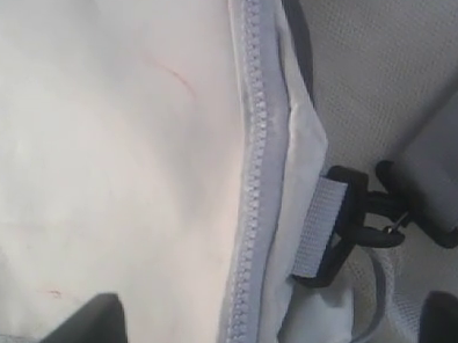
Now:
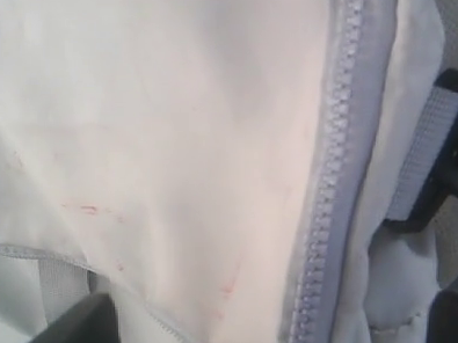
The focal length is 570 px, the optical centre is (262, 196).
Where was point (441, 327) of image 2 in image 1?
on the gripper
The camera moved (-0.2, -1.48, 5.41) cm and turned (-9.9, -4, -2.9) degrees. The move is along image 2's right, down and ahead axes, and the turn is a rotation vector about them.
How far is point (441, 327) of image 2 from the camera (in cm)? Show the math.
Same point in image 1: it moves with the camera, so can't triangulate
Depth by eye ≈ 11.2 cm
